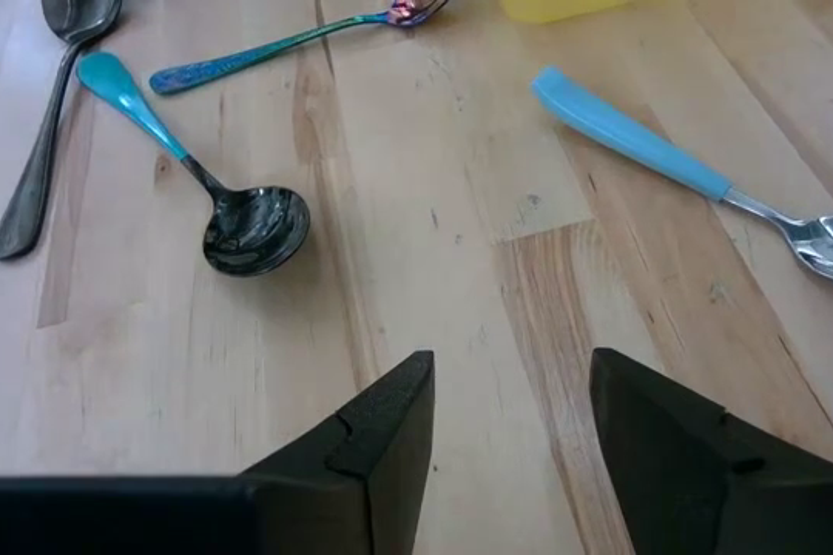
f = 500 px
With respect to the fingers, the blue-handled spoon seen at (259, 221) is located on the left.
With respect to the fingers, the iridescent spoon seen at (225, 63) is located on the left.
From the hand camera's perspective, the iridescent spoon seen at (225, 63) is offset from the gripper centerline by 74 mm up.
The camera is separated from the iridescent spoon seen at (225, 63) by 249 mm.
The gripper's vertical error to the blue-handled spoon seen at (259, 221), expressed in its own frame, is 14 mm up.
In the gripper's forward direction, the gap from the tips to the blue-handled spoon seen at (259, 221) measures 84 mm.
